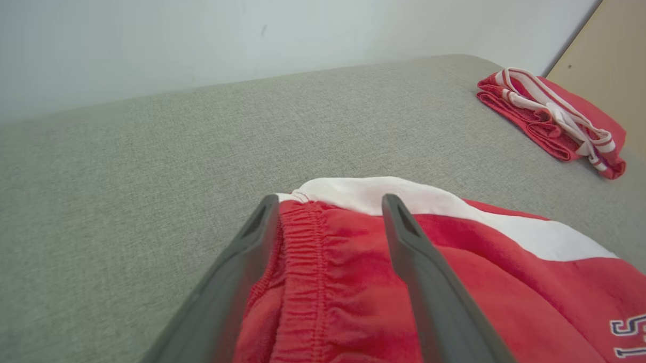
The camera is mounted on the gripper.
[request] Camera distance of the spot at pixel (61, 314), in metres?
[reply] Its depth is about 0.113 metres.
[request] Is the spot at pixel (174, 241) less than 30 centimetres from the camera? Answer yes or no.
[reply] Yes.
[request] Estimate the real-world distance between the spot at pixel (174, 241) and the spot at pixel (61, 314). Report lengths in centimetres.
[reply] I'd say 5.5 centimetres.
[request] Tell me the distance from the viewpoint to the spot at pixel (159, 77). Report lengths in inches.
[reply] It's 14.4 inches away.
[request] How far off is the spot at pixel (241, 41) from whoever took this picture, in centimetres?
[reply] Roughly 38.9 centimetres from the viewpoint.
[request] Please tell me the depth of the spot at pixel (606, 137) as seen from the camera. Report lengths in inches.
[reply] Roughly 9.5 inches.
